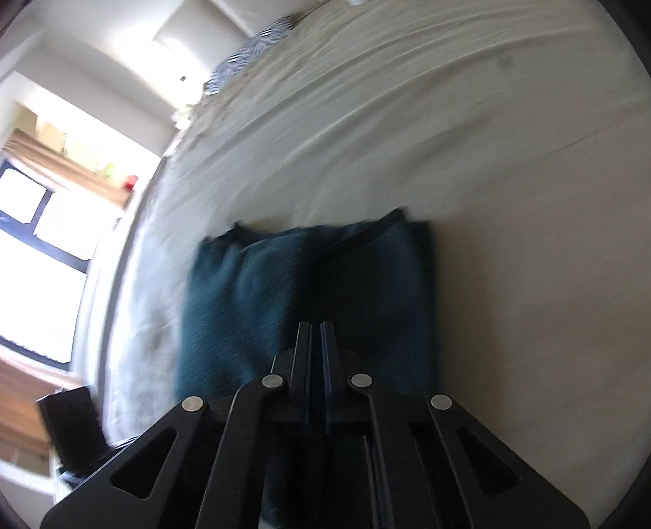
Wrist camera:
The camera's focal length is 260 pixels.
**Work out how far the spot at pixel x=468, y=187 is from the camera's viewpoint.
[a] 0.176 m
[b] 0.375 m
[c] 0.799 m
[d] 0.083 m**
a

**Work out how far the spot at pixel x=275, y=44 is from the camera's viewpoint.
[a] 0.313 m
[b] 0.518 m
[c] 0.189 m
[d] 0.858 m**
d

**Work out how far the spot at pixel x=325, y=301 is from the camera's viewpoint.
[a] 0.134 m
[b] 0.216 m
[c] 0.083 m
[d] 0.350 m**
b

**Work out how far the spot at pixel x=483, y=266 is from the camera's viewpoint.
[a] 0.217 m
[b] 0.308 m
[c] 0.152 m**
c

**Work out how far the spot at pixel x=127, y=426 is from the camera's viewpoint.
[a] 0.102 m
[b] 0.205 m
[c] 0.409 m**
c

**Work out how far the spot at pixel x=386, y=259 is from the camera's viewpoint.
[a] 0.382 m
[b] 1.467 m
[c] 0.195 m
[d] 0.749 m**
c

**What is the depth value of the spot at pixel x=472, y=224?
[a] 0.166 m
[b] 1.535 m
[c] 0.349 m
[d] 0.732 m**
a

